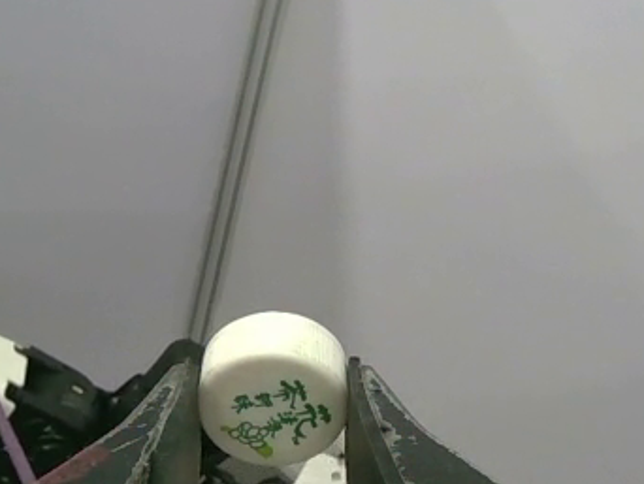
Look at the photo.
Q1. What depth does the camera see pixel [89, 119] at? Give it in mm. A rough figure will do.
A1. 893 millimeters or so.

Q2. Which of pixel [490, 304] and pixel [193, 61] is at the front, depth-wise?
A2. Pixel [490, 304], it seems.

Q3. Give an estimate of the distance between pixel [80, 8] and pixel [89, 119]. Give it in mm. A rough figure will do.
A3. Looks like 130 millimeters.

